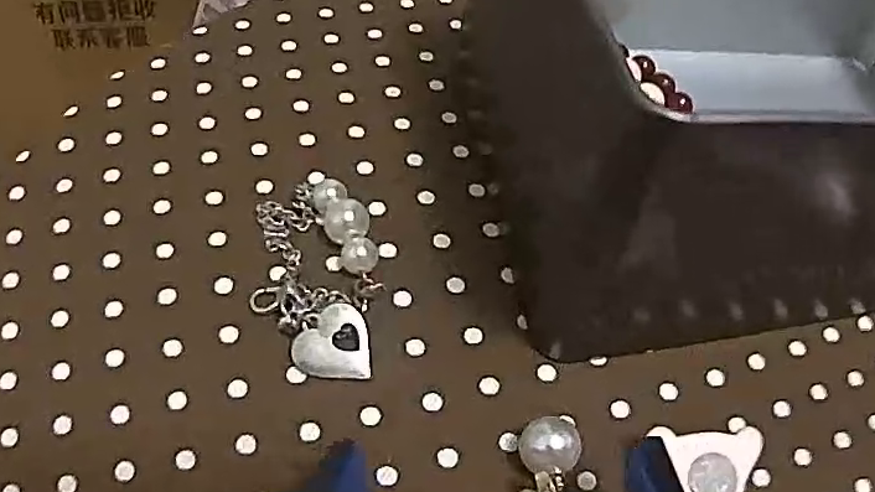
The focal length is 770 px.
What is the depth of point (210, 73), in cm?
18.4
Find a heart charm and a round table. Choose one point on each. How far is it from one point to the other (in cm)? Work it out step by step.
Heart charm: pixel (331, 348), depth ≈ 14.4 cm
Round table: pixel (31, 429), depth ≈ 12.5 cm
Gap across the image ≈ 5.9 cm
Depth gap = 14.4 − 12.5 = 1.9 cm
Straight-line distance = √(gap across the image² + depth gap²) = √(5.9² + 1.9²) = 6.2 cm
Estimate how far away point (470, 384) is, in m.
0.148
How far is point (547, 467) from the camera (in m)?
0.134
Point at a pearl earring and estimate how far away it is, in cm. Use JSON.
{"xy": [545, 459], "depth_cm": 13.4}
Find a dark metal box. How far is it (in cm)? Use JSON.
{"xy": [764, 231], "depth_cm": 12.9}
